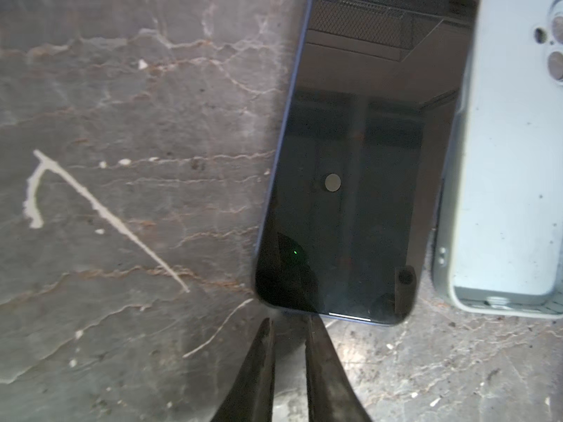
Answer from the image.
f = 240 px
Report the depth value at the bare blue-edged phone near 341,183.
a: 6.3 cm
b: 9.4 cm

b

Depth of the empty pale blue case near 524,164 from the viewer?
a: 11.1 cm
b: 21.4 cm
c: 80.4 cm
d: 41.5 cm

a

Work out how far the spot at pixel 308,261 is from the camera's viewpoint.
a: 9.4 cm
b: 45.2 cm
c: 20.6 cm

a

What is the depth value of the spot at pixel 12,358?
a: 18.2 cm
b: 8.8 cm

b

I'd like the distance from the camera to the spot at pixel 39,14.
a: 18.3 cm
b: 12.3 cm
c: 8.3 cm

c

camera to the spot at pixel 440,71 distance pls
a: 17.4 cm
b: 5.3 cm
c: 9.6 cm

c

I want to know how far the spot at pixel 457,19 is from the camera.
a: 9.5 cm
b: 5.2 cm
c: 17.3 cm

a

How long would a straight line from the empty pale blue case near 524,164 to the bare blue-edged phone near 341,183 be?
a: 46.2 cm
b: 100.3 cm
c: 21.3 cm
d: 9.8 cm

d

